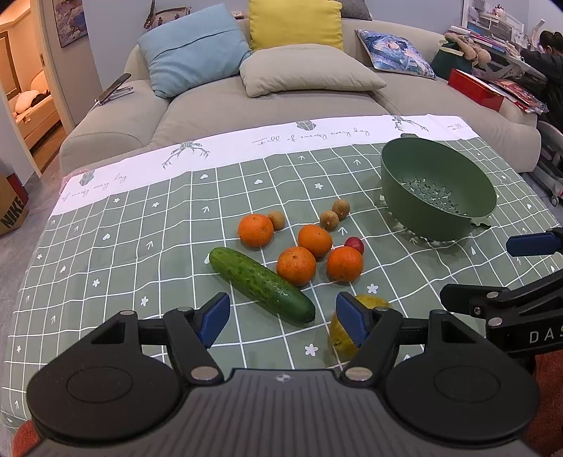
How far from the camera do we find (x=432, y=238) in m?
0.312

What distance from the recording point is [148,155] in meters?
0.551

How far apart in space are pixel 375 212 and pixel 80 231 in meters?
0.532

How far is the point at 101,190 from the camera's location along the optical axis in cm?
47.6

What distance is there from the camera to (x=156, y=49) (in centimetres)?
80.5

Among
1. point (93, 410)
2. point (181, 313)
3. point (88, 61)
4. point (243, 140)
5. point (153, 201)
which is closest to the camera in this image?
point (93, 410)

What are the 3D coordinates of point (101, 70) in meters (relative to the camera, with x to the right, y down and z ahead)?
(-1.041, -0.941, 1.006)

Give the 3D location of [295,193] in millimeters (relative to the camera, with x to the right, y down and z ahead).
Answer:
(21, -67, 419)

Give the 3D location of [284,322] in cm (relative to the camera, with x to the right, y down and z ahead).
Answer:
(0.2, 9.8, 28.0)

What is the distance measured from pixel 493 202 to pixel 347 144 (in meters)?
0.327

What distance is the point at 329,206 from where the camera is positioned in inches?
15.73

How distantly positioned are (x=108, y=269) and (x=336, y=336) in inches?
13.13

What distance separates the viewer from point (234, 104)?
697 millimetres

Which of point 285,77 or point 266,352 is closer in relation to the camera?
point 266,352

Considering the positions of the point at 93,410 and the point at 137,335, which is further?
the point at 137,335

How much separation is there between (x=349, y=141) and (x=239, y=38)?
2.538 feet

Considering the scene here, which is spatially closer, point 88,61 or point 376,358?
point 376,358

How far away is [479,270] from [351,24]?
4.311 ft

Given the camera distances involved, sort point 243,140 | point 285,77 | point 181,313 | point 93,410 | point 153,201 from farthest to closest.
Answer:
point 285,77 > point 243,140 > point 153,201 > point 181,313 > point 93,410

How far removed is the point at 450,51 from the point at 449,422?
150.2cm

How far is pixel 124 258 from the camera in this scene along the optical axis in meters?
0.347

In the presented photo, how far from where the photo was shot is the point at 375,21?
3.283 feet

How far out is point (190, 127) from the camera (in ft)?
2.108
